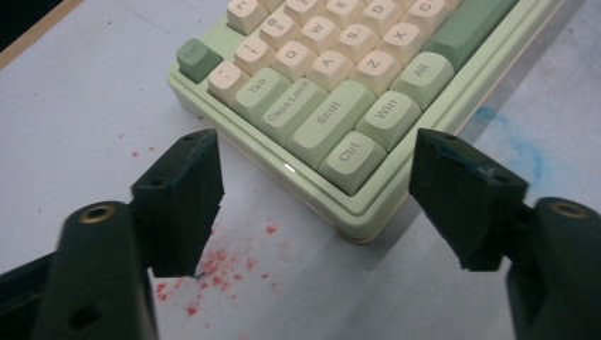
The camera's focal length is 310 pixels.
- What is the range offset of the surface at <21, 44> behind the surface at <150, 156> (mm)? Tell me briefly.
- By about 159mm.
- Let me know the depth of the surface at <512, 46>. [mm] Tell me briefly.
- It's 130mm away.
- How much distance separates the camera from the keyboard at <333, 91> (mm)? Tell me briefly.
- Somewhere near 133mm.
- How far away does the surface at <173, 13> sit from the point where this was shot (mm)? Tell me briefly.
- Approximately 255mm.
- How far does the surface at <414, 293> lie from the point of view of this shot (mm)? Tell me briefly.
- About 116mm.
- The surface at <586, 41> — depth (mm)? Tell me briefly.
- About 141mm from the camera.
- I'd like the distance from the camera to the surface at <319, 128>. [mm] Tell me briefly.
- It's about 126mm away.
